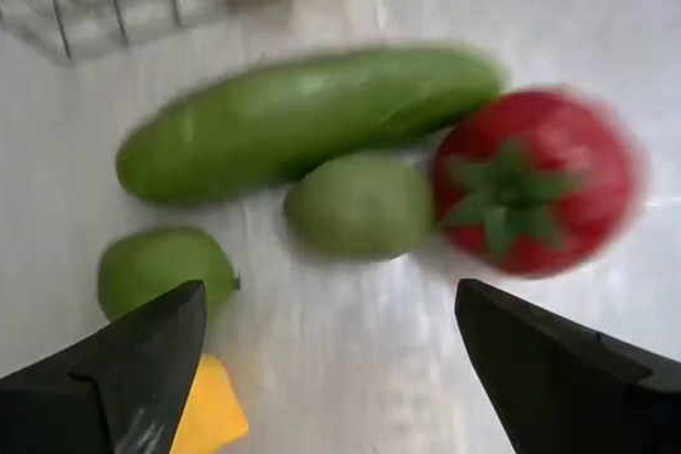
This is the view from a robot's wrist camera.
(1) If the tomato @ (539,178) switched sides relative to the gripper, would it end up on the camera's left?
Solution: yes
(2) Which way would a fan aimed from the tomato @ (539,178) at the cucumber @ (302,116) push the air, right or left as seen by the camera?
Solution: left
